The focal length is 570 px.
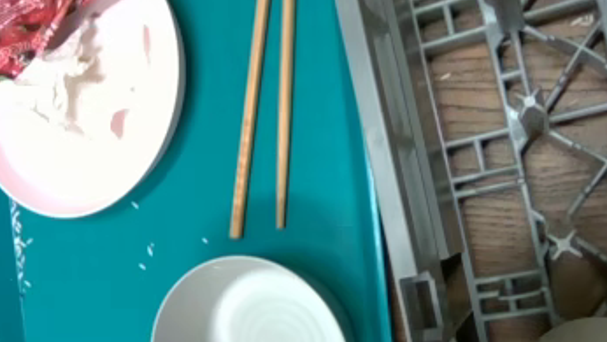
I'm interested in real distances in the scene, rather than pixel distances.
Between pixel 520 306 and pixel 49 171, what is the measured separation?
1.053 feet

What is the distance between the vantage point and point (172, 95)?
0.352 metres

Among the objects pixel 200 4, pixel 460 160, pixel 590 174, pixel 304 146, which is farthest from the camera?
pixel 200 4

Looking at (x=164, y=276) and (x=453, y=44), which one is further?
(x=164, y=276)

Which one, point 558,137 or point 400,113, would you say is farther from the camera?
point 558,137

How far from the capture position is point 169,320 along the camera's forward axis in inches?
12.79

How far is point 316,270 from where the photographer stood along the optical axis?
1.082ft

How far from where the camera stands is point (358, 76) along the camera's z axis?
0.219 metres

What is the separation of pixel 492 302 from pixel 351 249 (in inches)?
3.21

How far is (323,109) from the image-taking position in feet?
1.084

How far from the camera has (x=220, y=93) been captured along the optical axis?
35.9cm

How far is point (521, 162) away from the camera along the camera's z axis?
0.281m

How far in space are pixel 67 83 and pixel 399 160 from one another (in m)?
0.243

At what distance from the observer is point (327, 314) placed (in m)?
0.321

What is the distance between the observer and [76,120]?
0.383 metres

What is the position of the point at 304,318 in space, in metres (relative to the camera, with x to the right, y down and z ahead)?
(0.001, 0.086, 0.327)

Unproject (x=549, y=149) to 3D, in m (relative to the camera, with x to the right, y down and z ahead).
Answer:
(0.124, -0.011, 0.280)

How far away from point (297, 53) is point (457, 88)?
9.6 cm

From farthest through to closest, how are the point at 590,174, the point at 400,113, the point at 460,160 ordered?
the point at 460,160 > the point at 590,174 > the point at 400,113

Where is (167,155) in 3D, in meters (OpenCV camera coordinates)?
(-0.087, -0.010, 0.374)

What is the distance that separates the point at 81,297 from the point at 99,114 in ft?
0.423

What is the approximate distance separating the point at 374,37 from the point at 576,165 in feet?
0.407

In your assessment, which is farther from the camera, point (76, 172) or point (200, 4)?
point (76, 172)
